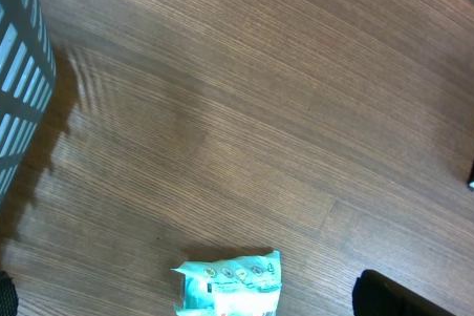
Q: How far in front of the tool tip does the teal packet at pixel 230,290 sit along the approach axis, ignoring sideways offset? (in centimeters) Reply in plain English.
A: Roughly 16.3 centimetres.
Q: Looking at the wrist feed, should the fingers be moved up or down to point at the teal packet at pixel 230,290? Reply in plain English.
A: Move down in the image.
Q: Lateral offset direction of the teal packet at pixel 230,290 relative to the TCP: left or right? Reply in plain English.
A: Right, no doubt.
